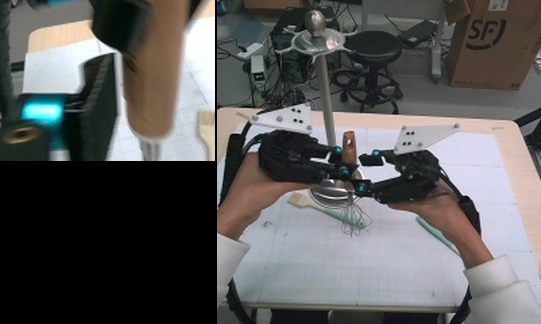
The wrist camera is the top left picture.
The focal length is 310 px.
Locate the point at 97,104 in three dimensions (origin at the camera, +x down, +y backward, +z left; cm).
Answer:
(0.6, -8.4, 0.2)

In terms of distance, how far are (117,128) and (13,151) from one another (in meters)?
0.336

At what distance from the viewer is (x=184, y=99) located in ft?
1.364

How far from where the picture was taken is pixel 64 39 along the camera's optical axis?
0.574m

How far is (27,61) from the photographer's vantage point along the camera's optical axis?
52.8 cm

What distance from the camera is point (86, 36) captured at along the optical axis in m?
0.573

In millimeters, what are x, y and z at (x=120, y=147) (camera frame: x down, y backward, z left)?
(79, -376, -17)

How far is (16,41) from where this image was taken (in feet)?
5.569

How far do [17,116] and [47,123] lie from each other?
1.0 cm

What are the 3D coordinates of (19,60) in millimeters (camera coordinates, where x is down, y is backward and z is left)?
(-98, -1566, 414)

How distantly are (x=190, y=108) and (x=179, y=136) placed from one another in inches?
1.80

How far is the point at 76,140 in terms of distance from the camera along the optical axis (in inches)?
3.13

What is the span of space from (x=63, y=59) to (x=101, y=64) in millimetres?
429

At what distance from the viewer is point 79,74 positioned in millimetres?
485

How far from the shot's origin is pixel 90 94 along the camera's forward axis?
8.5 cm

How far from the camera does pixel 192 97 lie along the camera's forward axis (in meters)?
0.415
